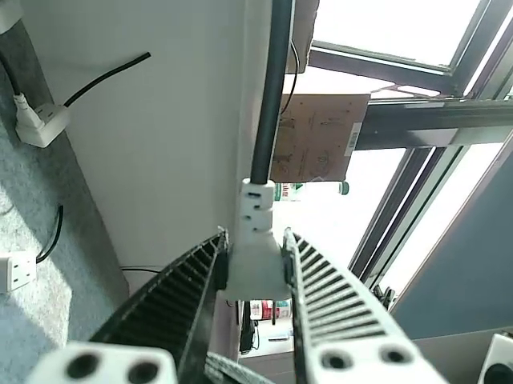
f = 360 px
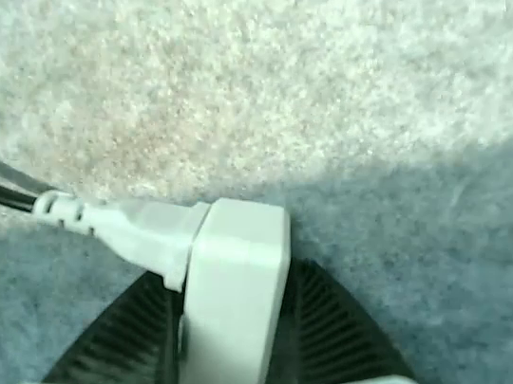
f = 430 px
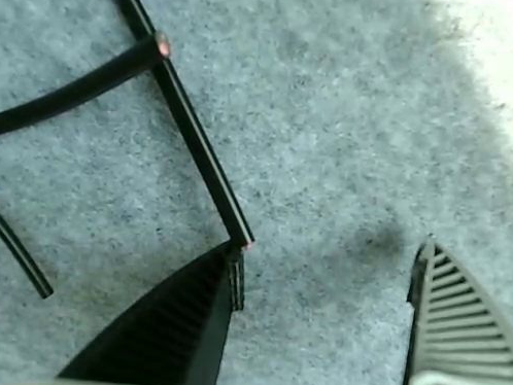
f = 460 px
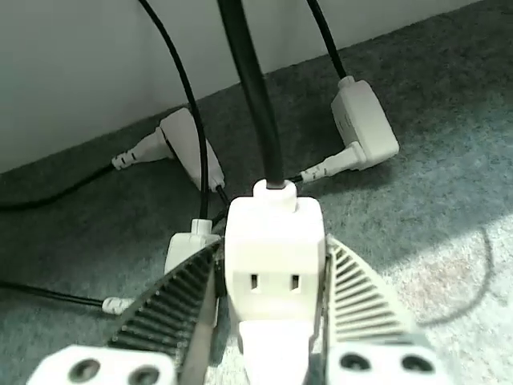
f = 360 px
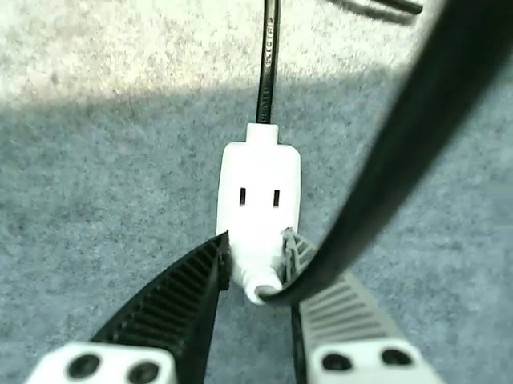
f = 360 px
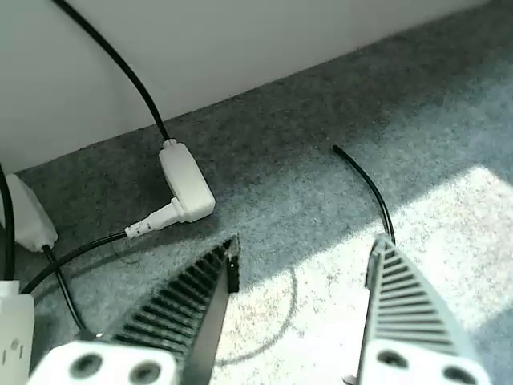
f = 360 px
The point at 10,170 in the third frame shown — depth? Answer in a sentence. The estimated depth of the point at 10,170 in the third frame shown from the camera is 13 centimetres.
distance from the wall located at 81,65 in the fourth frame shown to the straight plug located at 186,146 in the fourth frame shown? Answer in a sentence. The Euclidean distance from the wall located at 81,65 in the fourth frame shown to the straight plug located at 186,146 in the fourth frame shown measures 8 centimetres.
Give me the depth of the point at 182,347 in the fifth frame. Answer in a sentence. Looking through the camera, the point at 182,347 in the fifth frame is about 8 centimetres away.
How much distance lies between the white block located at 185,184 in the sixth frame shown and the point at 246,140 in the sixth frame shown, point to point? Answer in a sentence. A string stretched from the white block located at 185,184 in the sixth frame shown to the point at 246,140 in the sixth frame shown would measure 8 centimetres.
